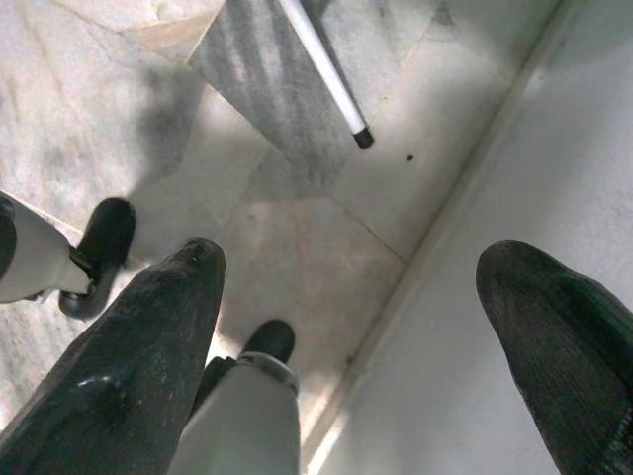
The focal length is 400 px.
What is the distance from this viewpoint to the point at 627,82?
1.177 feet

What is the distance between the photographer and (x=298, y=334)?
64.2 centimetres

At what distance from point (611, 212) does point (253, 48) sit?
0.57m

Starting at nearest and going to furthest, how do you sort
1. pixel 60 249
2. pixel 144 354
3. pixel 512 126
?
1. pixel 144 354
2. pixel 60 249
3. pixel 512 126

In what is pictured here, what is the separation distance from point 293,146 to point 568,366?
0.61 m

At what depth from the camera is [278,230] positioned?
647mm

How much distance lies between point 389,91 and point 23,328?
2.306 feet

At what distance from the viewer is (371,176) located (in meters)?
0.65

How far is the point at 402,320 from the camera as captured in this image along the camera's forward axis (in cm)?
59.0

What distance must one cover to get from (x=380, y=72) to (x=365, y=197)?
20.8 centimetres

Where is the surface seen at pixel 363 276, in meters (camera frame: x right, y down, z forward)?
(0.076, 0.068, 0.648)

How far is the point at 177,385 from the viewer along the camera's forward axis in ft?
0.23

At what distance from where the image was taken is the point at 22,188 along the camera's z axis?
63.6 centimetres

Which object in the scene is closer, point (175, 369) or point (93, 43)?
point (175, 369)

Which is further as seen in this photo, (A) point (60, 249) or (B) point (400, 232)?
(B) point (400, 232)

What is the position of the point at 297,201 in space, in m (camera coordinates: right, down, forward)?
(-0.032, -0.054, 0.650)

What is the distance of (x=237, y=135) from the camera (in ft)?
2.13
